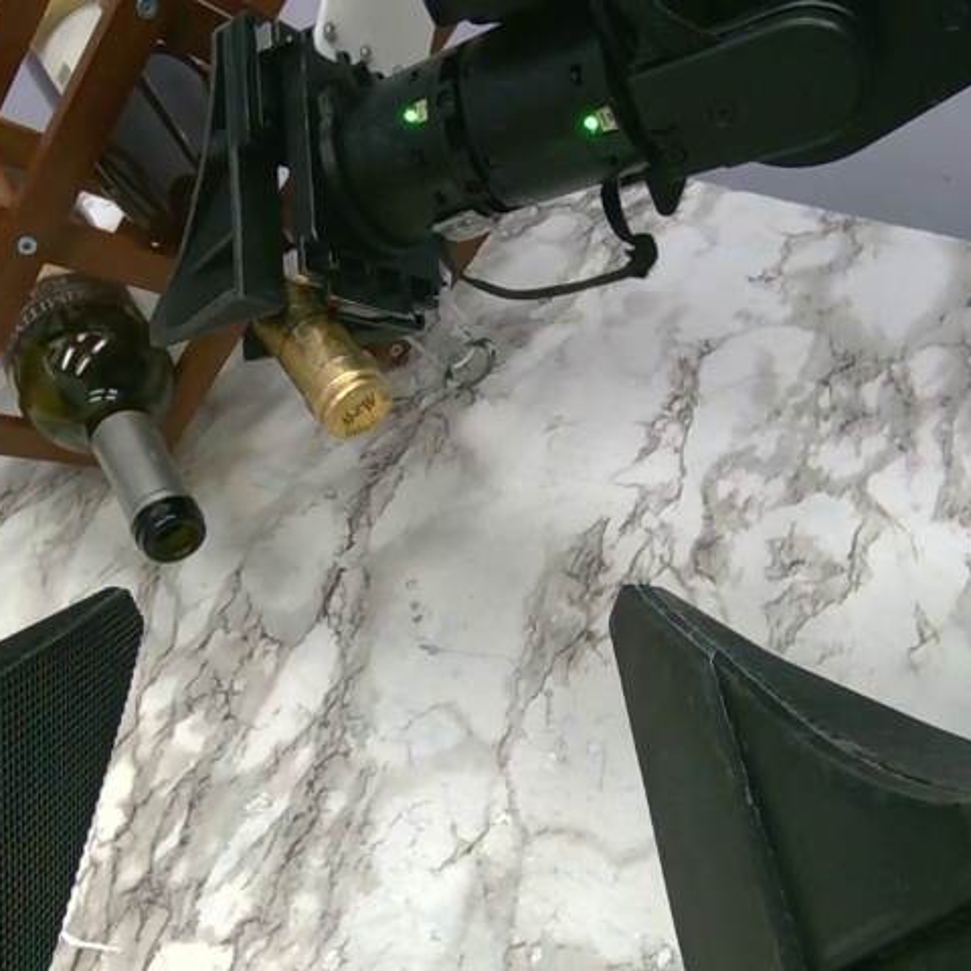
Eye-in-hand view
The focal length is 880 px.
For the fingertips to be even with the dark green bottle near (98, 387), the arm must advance 20.6 cm.
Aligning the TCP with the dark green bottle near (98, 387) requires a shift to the left.
